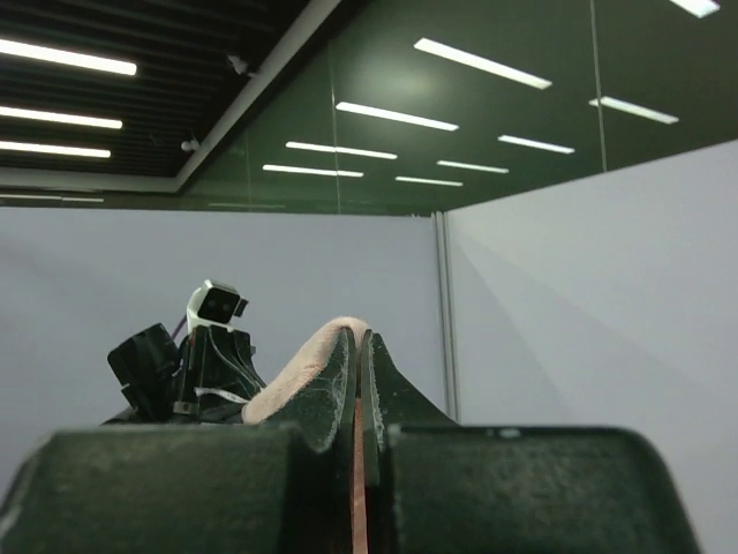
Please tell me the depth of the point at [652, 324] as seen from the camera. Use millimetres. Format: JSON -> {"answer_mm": 762}
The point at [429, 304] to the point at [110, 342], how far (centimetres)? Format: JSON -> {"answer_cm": 71.0}
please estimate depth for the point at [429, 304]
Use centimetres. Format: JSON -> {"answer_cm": 114.6}
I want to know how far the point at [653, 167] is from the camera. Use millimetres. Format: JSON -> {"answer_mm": 740}
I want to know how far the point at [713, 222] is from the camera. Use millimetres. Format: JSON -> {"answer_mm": 678}
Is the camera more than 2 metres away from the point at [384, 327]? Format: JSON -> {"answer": false}
